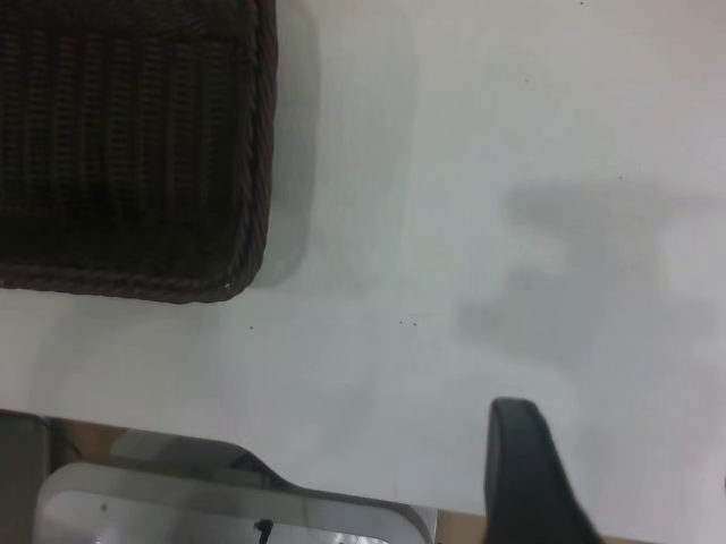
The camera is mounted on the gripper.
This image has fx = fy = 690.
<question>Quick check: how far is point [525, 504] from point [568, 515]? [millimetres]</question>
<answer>5</answer>
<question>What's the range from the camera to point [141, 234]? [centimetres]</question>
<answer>46.5</answer>
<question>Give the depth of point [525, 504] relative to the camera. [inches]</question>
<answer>3.6</answer>
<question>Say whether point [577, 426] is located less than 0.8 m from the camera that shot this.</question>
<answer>Yes.</answer>
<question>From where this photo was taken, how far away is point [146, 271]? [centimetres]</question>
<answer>39.9</answer>
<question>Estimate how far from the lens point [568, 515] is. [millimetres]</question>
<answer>88</answer>
